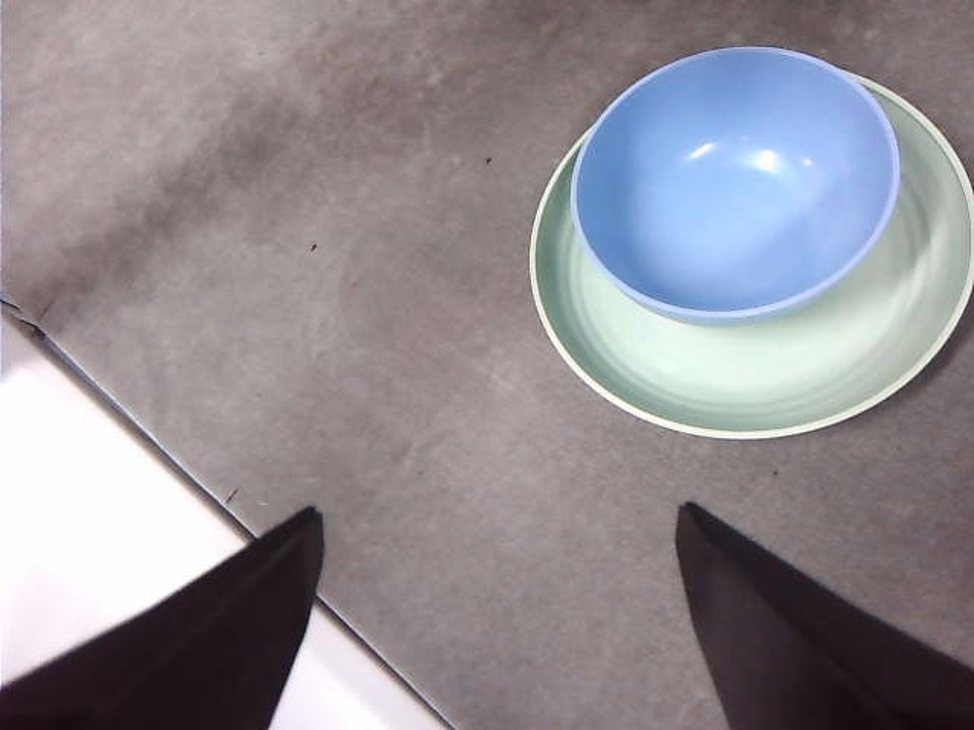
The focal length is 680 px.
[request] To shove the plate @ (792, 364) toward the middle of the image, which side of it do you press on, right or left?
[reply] Right.
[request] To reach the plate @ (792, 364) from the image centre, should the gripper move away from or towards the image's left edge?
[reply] Away from.
